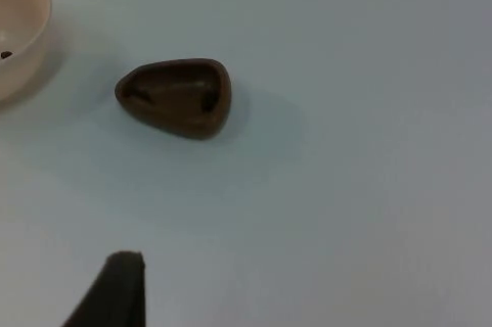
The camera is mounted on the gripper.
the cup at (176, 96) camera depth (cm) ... 52
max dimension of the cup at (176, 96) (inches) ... 4
